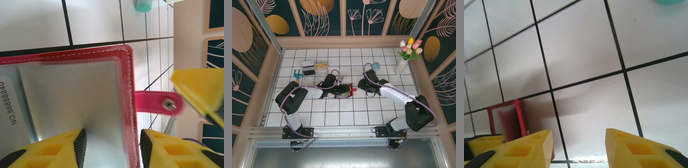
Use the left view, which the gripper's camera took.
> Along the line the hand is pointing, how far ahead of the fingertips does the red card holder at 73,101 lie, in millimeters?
6mm
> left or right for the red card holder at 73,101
left
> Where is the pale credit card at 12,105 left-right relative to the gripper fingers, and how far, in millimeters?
left: 64mm
